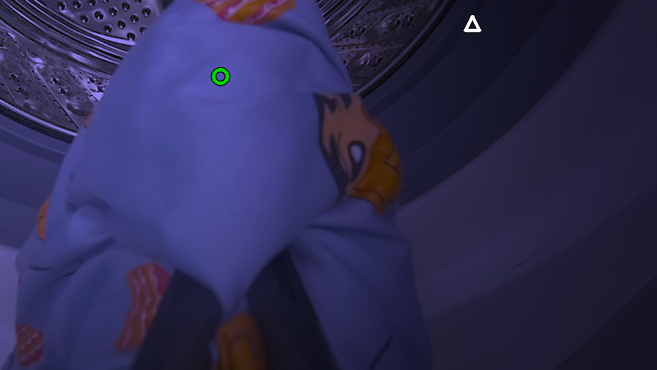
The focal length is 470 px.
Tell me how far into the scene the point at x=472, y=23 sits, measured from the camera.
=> about 20.5 centimetres
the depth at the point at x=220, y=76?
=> about 8.3 centimetres
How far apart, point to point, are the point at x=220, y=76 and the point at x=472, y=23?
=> about 15.3 centimetres
